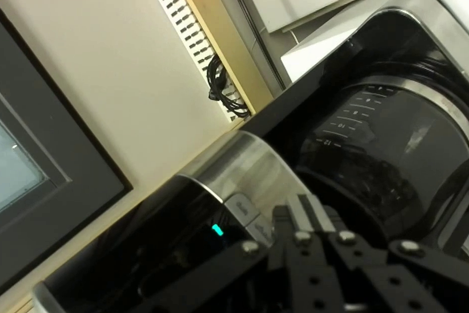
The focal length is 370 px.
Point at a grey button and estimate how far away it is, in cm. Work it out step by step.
Pixel: (238, 204)
Opposite edges: (231, 196), (252, 220)
Size in pixels = √((252 − 231)² + (220 − 196)²) = 32 px
Actual size ≈ 1.6 cm
Depth = focal length × actual size ÷ size in pixels = 370 × 1.6 ÷ 32 = 18.5 cm
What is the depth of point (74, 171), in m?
0.482
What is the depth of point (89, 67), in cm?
49.2
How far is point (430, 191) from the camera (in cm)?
25.9
